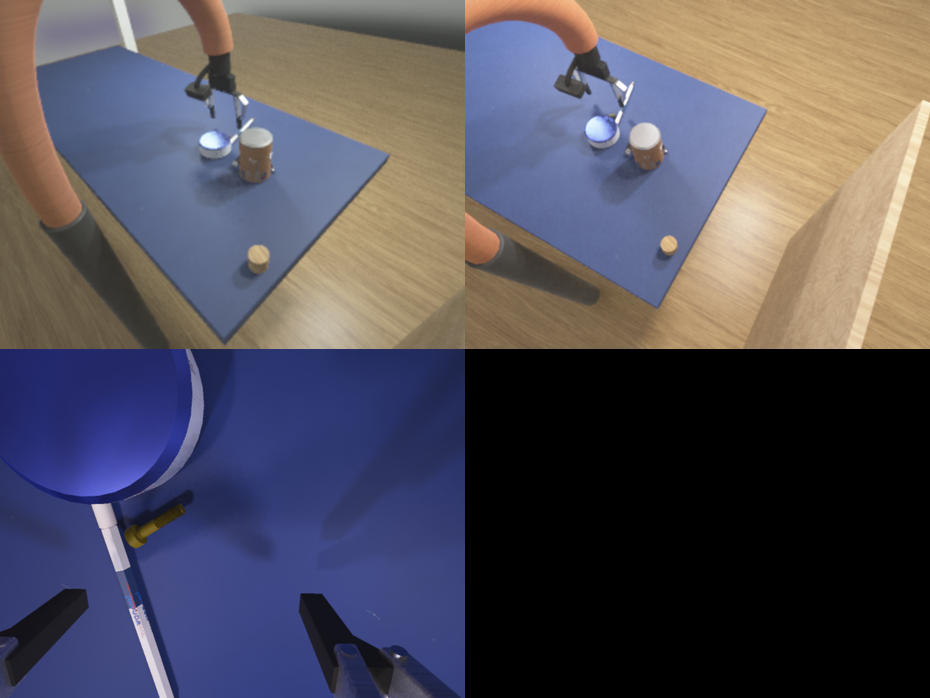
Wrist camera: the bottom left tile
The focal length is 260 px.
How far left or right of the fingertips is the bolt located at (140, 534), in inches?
Left: 1.2 in.
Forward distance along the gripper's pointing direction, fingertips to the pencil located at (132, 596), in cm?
2.4 cm.
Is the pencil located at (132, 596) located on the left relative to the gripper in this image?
Yes.
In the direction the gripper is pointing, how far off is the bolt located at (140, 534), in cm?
2.3 cm.
